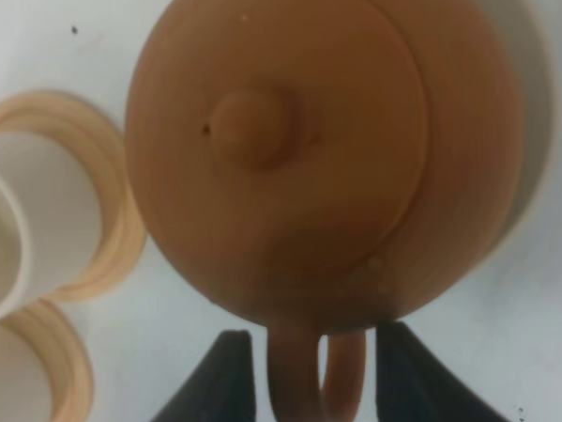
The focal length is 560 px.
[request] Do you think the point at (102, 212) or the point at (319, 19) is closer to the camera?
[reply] the point at (319, 19)
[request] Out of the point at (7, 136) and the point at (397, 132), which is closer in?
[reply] the point at (397, 132)
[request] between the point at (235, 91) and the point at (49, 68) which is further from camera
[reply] the point at (49, 68)
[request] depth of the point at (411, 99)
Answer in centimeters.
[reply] 9.8 centimeters
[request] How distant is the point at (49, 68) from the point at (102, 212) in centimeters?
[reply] 5.1 centimeters
